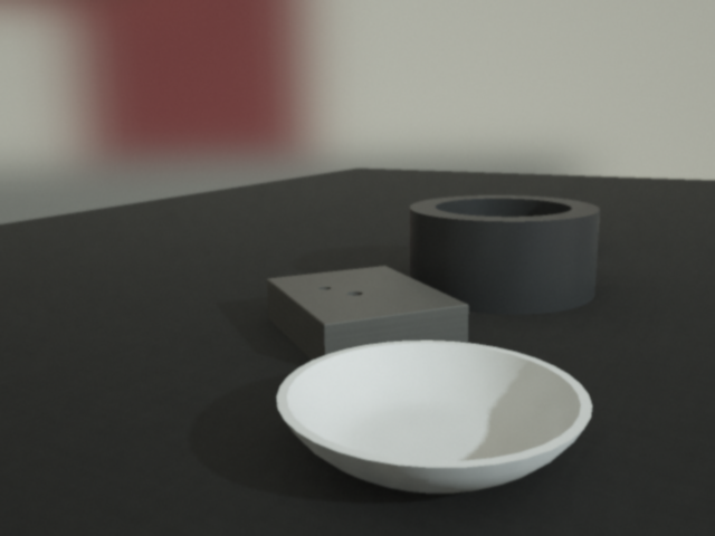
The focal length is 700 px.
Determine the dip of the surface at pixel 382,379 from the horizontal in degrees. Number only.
43

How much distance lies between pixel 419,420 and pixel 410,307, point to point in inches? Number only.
3.0

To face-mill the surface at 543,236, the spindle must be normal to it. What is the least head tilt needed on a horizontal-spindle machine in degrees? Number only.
0

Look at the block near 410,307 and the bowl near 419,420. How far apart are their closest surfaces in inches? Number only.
1.1

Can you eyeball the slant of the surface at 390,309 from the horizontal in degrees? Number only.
1

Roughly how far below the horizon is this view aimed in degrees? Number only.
13

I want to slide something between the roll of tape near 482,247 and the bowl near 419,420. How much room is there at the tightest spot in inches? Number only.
4.2

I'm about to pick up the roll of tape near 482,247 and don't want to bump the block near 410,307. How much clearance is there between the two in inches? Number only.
0.8

